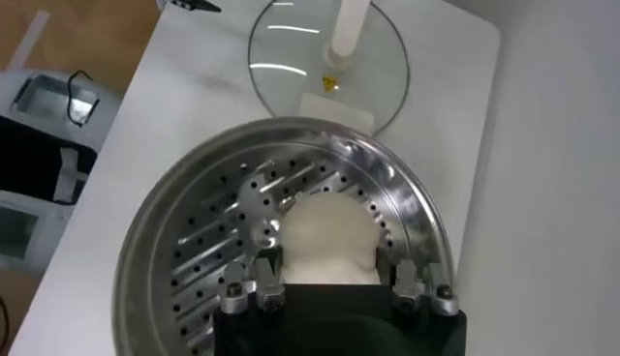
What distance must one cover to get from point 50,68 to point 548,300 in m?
1.52

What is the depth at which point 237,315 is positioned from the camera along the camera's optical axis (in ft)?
0.46

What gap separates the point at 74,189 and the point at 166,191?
2.648 feet

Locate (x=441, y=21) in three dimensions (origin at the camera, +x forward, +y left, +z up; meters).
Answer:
(0.623, -0.253, 0.312)

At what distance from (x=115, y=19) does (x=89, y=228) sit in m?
1.09

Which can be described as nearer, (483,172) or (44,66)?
(483,172)

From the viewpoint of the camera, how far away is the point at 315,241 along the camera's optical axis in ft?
0.74

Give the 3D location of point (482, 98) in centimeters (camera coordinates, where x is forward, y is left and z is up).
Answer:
(61.9, -33.2, 16.0)

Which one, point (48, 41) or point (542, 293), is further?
point (48, 41)

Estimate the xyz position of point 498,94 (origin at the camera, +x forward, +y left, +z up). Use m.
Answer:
(0.622, -0.365, 0.168)

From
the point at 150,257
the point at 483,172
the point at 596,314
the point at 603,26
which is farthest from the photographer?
the point at 483,172

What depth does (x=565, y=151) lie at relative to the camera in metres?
0.44

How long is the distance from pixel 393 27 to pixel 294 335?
0.60 meters

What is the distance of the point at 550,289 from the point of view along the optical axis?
1.289 feet

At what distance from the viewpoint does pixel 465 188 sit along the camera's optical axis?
580 millimetres

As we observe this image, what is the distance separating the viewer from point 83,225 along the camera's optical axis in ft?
1.45

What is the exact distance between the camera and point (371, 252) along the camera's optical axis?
22.8 cm

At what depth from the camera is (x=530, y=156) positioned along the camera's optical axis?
495 mm

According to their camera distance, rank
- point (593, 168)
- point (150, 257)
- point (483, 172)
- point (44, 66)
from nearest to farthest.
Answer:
point (150, 257) < point (593, 168) < point (483, 172) < point (44, 66)

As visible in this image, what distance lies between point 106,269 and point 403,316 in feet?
1.46

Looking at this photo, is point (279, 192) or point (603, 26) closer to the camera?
point (279, 192)

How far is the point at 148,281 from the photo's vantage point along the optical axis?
0.976 ft

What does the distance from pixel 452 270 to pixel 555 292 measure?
0.606ft
